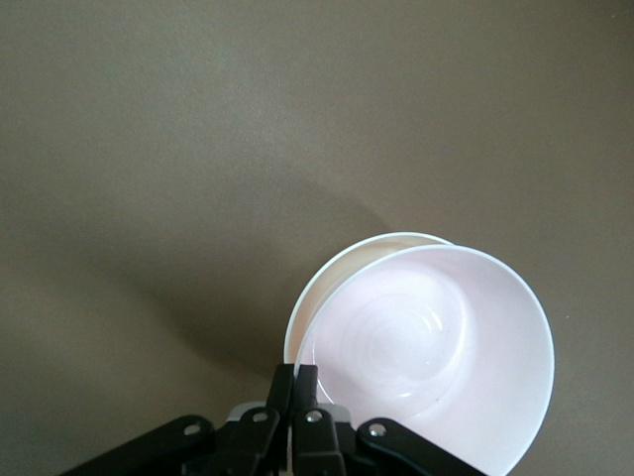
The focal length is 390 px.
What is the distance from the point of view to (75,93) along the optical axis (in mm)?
195

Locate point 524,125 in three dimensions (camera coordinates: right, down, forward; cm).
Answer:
(12.8, -7.3, 23.9)

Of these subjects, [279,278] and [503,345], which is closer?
[503,345]

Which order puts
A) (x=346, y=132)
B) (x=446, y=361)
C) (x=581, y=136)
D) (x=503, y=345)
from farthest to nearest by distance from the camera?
(x=581, y=136) → (x=346, y=132) → (x=446, y=361) → (x=503, y=345)

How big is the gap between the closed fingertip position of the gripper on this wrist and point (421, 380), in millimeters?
73

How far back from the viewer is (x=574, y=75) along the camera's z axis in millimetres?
241

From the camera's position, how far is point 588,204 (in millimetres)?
253

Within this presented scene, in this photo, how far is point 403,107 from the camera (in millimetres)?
225

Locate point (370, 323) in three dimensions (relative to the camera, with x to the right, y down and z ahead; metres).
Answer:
(0.026, 0.041, 0.195)

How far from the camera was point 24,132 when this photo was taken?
193mm

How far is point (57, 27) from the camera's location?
0.190 metres

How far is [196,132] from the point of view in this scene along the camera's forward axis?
207 mm

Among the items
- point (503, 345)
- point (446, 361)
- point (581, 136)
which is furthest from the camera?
point (581, 136)

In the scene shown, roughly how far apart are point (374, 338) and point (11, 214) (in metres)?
0.198

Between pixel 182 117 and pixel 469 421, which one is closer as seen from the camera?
pixel 469 421

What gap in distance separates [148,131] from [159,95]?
0.020 meters

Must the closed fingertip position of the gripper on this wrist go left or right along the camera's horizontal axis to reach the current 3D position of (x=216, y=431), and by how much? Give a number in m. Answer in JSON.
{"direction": "left", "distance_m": 0.021}

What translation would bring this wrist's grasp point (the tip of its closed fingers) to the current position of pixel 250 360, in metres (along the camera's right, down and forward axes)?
(-0.031, 0.007, 0.062)

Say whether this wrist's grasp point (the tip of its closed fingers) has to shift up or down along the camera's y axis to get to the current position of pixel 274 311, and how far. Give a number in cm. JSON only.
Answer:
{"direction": "up", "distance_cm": 2.1}

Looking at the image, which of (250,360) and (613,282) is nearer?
(250,360)

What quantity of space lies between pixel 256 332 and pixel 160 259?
2.67 inches

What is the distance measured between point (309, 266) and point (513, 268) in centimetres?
13.5

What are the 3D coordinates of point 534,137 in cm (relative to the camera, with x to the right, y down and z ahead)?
(13.6, -6.6, 24.1)

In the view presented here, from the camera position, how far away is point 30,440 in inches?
8.26

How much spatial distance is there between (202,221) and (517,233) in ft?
0.643

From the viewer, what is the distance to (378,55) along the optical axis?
219 millimetres

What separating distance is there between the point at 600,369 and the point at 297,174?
0.254 meters
